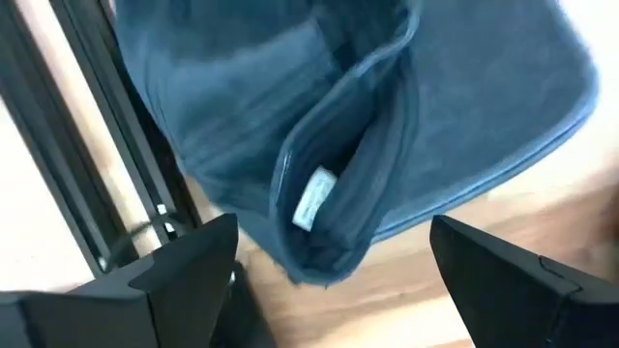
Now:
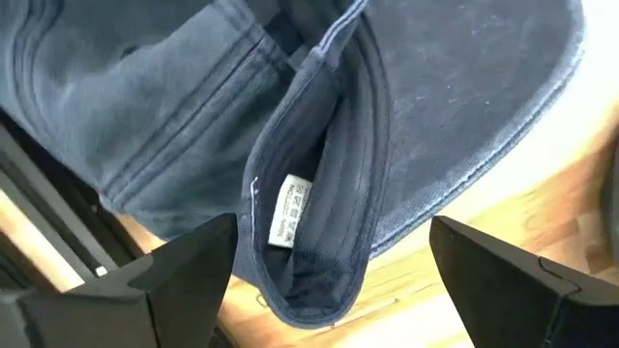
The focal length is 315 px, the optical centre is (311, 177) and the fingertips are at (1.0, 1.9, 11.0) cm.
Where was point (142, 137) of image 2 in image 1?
[222, 119]
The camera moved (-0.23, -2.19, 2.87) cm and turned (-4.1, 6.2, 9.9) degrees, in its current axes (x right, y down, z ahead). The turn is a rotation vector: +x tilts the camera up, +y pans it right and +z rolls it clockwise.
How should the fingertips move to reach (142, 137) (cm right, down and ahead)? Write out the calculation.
Same point in image 1: (222, 119)
Lens distortion: small
Without the rotation = (222, 119) rotated by (4.1, -6.2, -9.9) degrees = (171, 113)
Disparity in x = 171 − 142 = 29 px
Pixels from centre = 171 − 311 = -140 px
Depth = (focal length × move right − pixels from centre × move ahead) / disparity = (315 × (-0.23) − (-140) × 2.87) / 29 = (-72.45 − (-401.8)) / 29 = 329.35 / 29 = 11.4 cm
Right of the camera = (x − centre x) × depth / focal length = (142 − 311) × 11.4 / 315 = -6.1 cm
Down from the camera = (y − centre y) × depth / focal length = (137 − 177) × 11.4 / 315 = -1.4 cm
From the fingertips = (right, down, depth) − fingertips = (-6.1, -1.4, 11.4) − (1.0, 1.9, 11.0) = (-7.1, -3.3, 0.4) cm
Between the fingers? no
